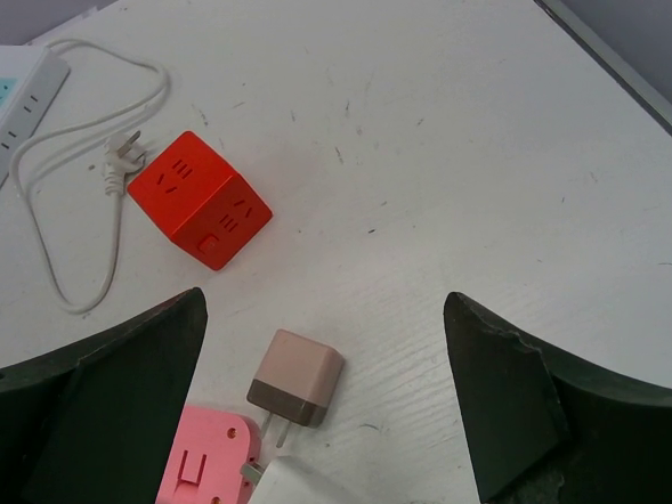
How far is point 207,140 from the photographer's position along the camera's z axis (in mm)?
373

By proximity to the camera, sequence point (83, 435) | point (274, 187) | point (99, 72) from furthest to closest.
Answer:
point (99, 72) > point (274, 187) > point (83, 435)

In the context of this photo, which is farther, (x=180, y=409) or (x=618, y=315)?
(x=618, y=315)

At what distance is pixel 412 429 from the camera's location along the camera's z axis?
9.61 inches

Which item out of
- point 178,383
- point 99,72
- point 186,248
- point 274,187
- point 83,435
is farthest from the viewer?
point 99,72

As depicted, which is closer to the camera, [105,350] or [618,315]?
[105,350]

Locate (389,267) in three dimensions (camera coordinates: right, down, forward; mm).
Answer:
(34, 10, 285)

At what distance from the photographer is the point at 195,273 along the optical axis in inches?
12.73

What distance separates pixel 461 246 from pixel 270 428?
16.0 cm

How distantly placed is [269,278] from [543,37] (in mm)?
266

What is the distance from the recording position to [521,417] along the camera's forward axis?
8.7 centimetres

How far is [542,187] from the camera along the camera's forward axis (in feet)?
0.91

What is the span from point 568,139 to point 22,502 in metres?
0.32

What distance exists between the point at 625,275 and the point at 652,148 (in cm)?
8.6

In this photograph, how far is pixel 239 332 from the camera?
0.969 ft

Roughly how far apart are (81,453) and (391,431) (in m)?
0.19

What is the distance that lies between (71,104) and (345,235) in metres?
0.33

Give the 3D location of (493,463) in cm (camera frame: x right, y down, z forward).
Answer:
(3.7, 4.9, 10.2)

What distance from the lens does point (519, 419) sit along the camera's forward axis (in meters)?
0.09

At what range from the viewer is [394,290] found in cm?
27.8

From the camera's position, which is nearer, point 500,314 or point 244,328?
point 500,314

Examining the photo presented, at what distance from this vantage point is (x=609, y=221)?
0.849ft

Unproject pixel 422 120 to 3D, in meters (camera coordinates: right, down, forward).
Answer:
(0.063, -0.096, 0.323)
